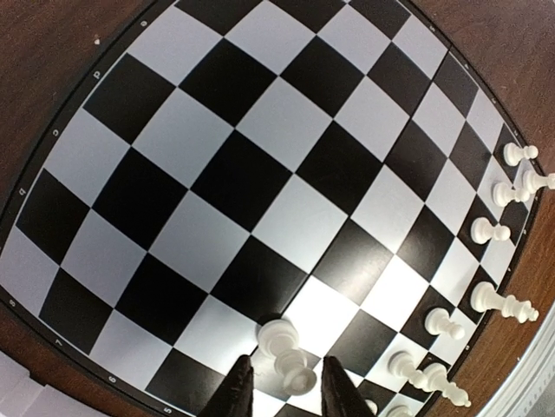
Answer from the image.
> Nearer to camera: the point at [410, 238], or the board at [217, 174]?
the board at [217, 174]
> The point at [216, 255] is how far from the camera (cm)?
11.9 cm
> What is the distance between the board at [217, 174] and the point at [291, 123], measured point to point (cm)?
3.9 cm
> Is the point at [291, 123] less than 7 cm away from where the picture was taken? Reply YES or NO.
NO
